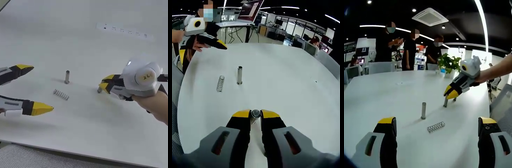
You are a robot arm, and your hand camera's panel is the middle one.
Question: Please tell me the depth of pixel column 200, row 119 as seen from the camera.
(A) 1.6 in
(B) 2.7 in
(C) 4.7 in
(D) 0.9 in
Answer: (C) 4.7 in

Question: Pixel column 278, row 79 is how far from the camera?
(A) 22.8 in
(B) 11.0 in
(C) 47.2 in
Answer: (B) 11.0 in

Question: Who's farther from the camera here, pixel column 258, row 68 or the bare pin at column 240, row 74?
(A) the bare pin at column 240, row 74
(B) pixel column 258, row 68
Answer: (B) pixel column 258, row 68

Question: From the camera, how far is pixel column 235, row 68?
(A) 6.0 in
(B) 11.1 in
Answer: (B) 11.1 in

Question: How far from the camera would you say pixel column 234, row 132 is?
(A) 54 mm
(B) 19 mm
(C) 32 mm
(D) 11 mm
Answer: (A) 54 mm

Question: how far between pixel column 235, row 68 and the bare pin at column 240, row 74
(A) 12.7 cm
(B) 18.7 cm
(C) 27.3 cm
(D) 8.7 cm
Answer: (D) 8.7 cm

